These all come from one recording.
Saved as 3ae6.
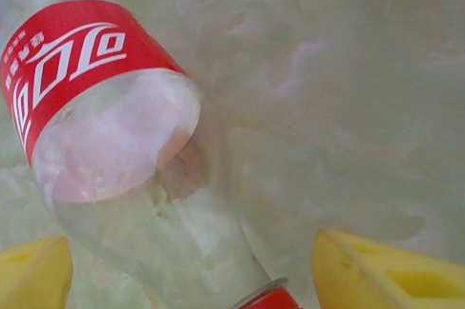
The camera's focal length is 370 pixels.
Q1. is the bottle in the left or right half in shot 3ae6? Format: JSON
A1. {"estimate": "left"}

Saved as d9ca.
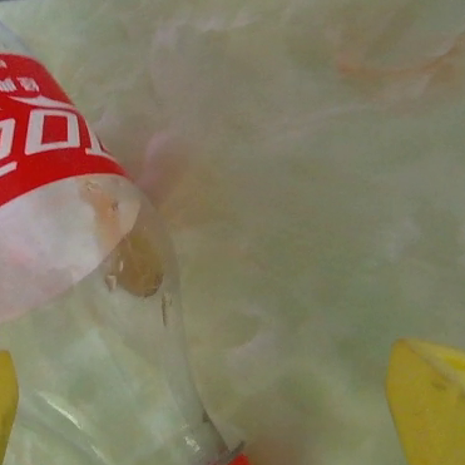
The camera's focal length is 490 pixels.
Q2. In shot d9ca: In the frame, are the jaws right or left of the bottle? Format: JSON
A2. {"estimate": "right"}

